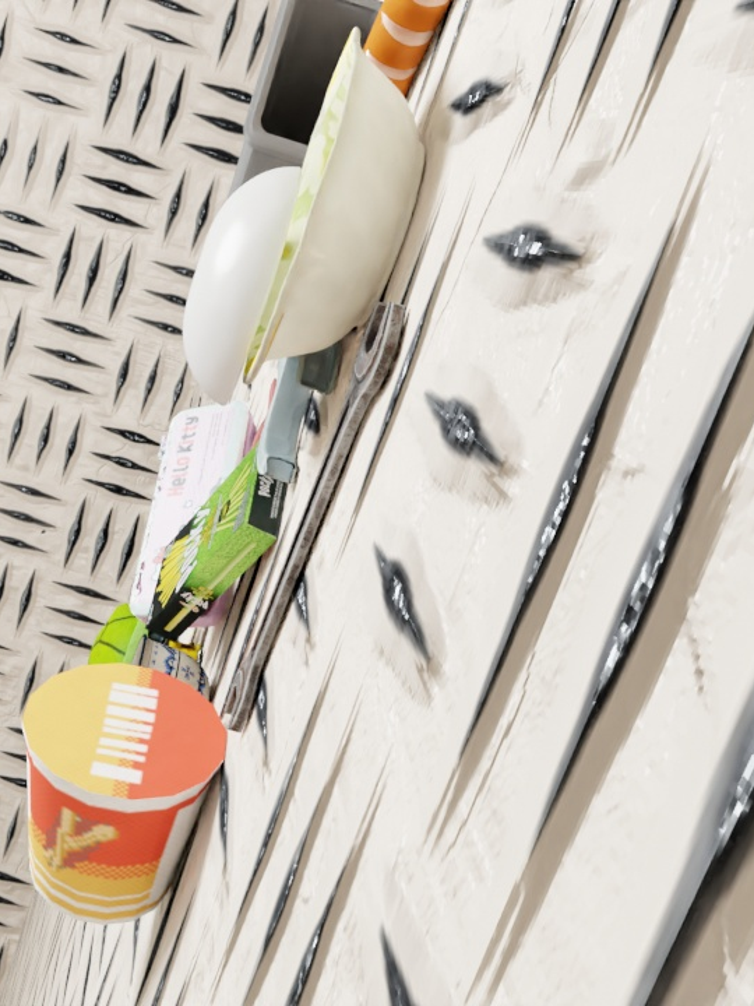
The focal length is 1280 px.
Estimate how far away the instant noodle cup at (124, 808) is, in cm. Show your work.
Edges: (120, 663), (120, 921)
Real span ≈ 16.3 cm
Span in the image = 921 - 663 = 258 px
Distance from the camera = focal length · real span / span in the image = 1280 · 16.3 / 258 = 80.9 cm
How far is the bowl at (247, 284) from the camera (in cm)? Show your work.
Edges: (277, 167), (205, 400)
Real span ≈ 14.8 cm
Span in the image = √((277 - 205)² + (400 - 167)²) = 244 px
Distance from the camera = focal length · real span / span in the image = 1280 · 14.8 / 244 = 77.6 cm
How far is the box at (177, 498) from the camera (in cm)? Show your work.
Edges: (247, 405), (128, 607)
Real span ≈ 19.1 cm
Span in the image = √((247 - 128)² + (607 - 405)²) = 234 px
Distance from the camera = focal length · real span / span in the image = 1280 · 19.1 / 234 = 104.5 cm
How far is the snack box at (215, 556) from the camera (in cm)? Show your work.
Edges: (281, 481), (147, 630)
Real span ≈ 14.3 cm
Span in the image = √((281 - 147)² + (630 - 481)²) = 200 px
Distance from the camera = focal length · real span / span in the image = 1280 · 14.3 / 200 = 91.5 cm
